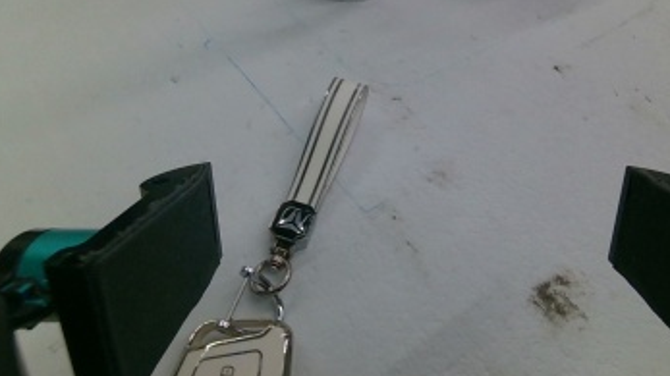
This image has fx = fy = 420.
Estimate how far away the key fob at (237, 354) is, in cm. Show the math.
Actual size ~ 3.3 cm
Edge pixels: (186, 354), (290, 354)
Size in the image = 290 - 186 = 104 px
Distance = focal length * actual size / size in the image = 420 * 3.3 / 104 = 13.3 cm
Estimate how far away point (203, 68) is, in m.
0.234
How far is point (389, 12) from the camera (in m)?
0.287
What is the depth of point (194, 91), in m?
0.222
